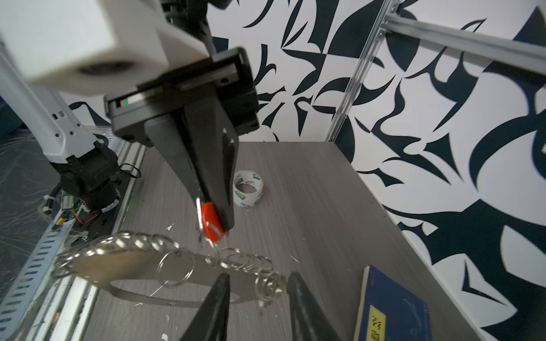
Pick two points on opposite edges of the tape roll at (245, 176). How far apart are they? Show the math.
Physical span ≈ 9.9 cm
Edge pixels: (248, 170), (248, 207)
Span in pixels = 207 − 170 = 37 px
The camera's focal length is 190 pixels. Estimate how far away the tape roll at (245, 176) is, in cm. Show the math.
Depth = focal length × physical span ÷ span in pixels = 190 × 9.9 ÷ 37 = 50.8 cm
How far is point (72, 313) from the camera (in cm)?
30.8
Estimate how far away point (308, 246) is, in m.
0.457
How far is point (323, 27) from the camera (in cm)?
59.0
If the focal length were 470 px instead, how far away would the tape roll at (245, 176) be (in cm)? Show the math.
Depth = focal length × physical span ÷ span in pixels = 470 × 9.9 ÷ 37 = 125.8 cm
